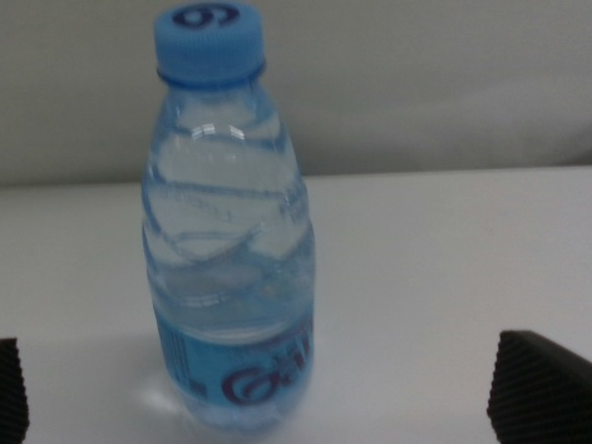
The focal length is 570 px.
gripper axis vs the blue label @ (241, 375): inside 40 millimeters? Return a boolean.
False

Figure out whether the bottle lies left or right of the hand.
Left.

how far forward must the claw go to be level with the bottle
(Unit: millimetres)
75 millimeters.

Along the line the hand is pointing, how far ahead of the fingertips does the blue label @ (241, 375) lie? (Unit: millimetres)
81 millimeters.

